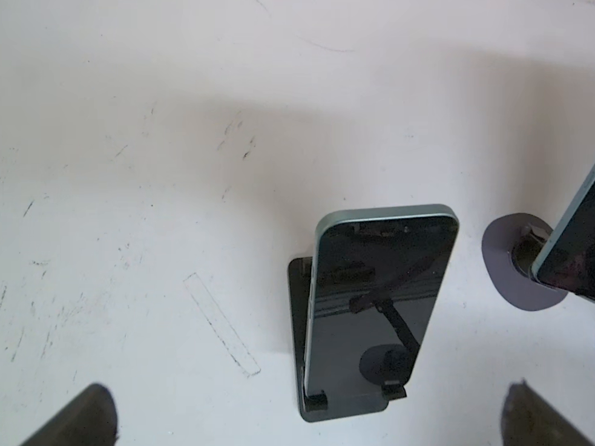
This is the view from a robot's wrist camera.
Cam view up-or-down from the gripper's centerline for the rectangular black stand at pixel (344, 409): Down
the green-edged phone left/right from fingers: 1.5 inches right
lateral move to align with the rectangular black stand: 1.0 inches right
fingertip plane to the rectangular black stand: 5.3 inches
